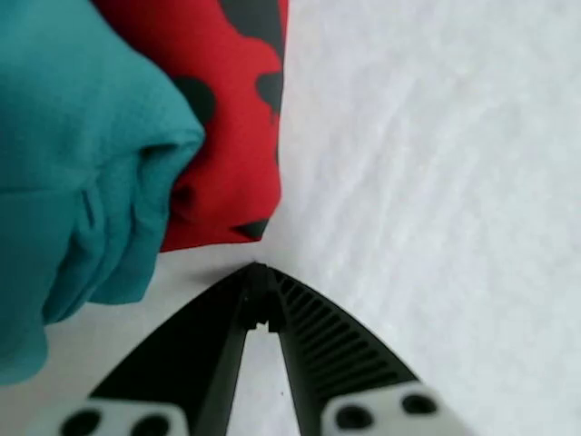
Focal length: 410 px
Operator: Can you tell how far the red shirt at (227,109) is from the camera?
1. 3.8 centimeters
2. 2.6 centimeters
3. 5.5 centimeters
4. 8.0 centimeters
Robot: 4. 8.0 centimeters
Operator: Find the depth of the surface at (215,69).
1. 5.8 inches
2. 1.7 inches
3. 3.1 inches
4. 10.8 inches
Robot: 3. 3.1 inches
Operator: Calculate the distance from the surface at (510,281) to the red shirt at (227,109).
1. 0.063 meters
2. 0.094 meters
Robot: 2. 0.094 meters
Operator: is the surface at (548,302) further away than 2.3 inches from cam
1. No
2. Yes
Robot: 2. Yes
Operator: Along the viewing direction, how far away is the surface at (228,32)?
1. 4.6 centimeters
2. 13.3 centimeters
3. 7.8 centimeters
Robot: 3. 7.8 centimeters
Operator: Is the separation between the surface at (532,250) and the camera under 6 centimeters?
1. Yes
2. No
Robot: 2. No
